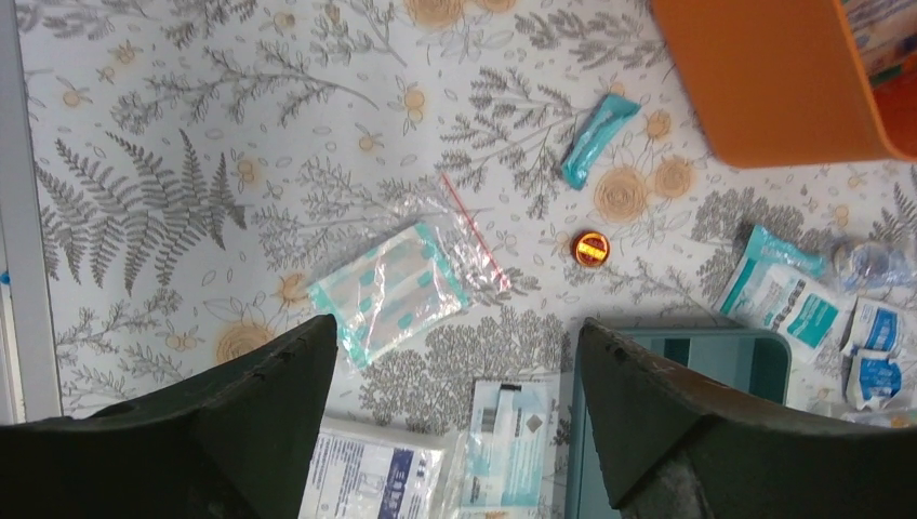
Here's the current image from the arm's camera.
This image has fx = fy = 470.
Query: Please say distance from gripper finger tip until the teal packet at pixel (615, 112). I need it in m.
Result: 0.231
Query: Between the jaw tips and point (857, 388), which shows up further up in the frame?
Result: the jaw tips
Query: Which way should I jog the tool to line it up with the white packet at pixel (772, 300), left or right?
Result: right
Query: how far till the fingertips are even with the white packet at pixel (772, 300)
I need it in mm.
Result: 124
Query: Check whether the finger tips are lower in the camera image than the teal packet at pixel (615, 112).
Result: yes
